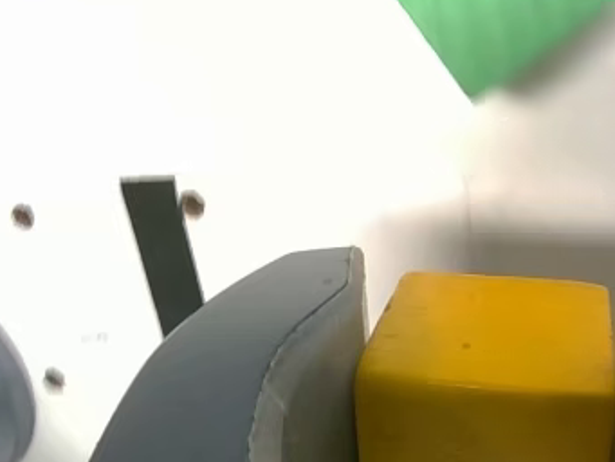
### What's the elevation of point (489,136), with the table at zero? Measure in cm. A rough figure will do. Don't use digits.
zero centimetres

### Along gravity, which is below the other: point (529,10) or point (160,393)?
point (529,10)

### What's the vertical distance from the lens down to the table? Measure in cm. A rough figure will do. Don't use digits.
twenty centimetres

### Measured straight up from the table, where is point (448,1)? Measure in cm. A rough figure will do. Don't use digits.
four centimetres

